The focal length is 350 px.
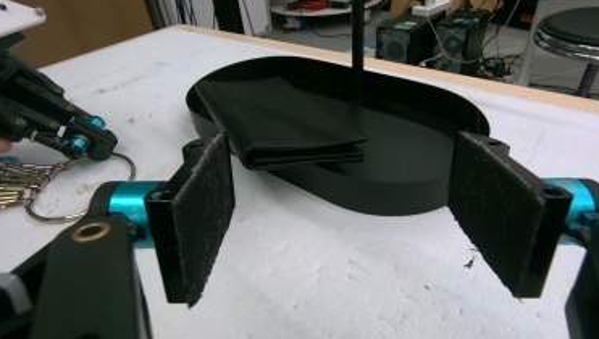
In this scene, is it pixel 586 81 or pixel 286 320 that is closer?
pixel 286 320

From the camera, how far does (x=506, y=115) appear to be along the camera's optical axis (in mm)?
325

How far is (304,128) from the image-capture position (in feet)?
0.882

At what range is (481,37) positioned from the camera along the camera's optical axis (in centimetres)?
167.2

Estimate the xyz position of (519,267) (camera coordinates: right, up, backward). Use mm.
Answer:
(50, -22, -77)

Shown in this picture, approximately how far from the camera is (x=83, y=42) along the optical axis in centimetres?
176.6

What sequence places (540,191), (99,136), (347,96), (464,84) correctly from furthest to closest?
(464,84), (347,96), (99,136), (540,191)

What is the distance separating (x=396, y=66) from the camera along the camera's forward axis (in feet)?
1.587

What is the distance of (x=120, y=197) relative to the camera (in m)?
0.083

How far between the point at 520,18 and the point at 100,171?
9.266ft

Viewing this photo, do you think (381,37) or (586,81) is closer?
(586,81)

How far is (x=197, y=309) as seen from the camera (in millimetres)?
197

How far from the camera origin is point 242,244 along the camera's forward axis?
0.231 m

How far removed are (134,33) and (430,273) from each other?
2.081 m

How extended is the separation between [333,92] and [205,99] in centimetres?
14.2

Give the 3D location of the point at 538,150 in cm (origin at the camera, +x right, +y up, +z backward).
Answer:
(19.5, 1.5, -27.7)

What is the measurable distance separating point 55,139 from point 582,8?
1230 mm
